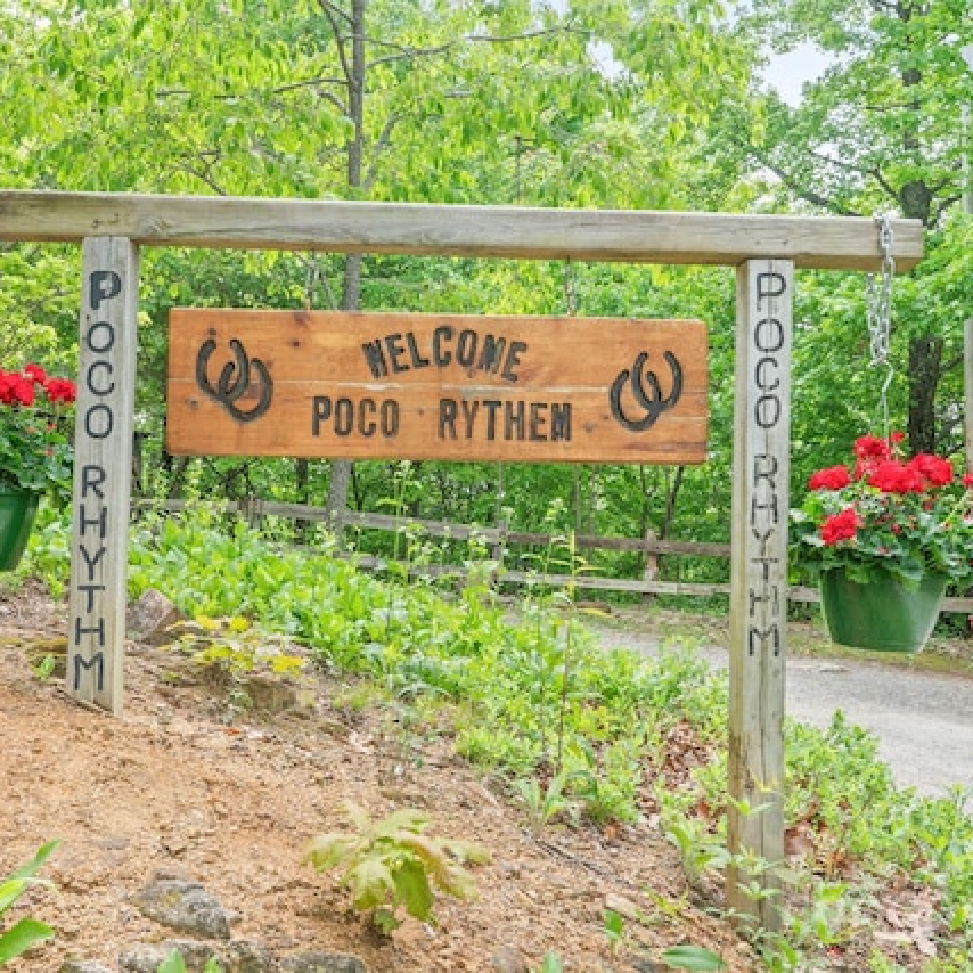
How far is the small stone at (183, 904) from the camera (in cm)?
223.6
